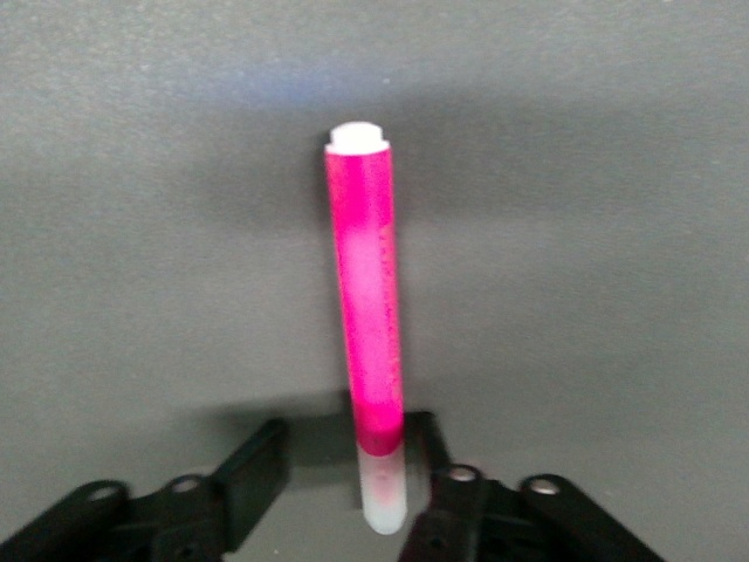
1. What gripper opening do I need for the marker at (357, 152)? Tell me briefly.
Roughly 0.6 inches.
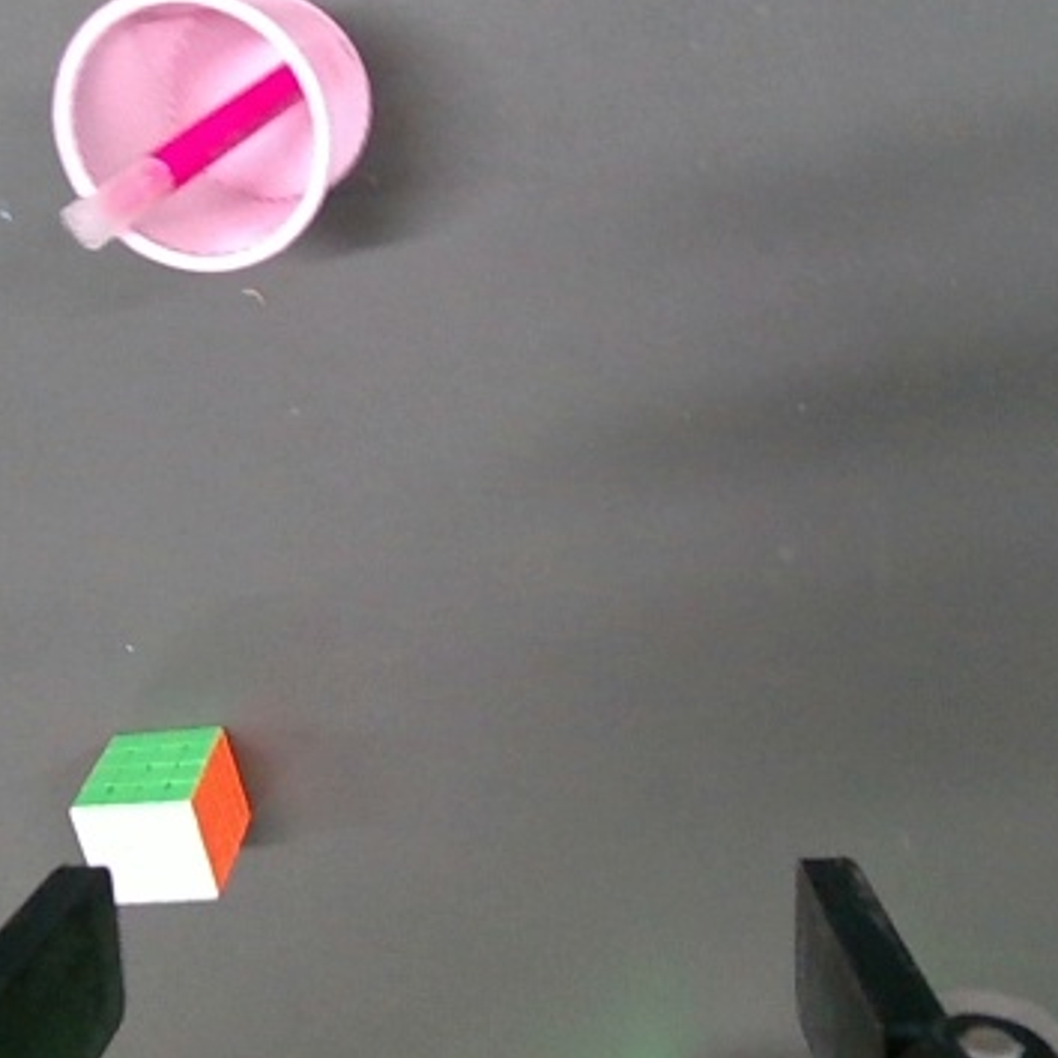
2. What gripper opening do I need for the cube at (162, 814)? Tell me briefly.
Roughly 3.4 inches.
